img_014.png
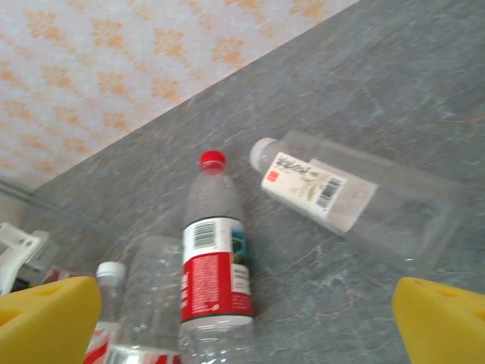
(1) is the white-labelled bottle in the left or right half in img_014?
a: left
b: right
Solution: a
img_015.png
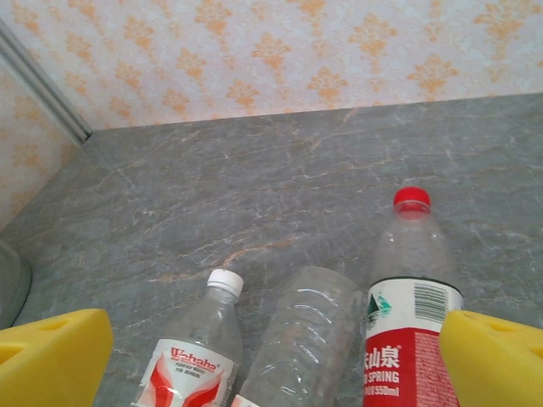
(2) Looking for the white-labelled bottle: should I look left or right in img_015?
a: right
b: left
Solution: a
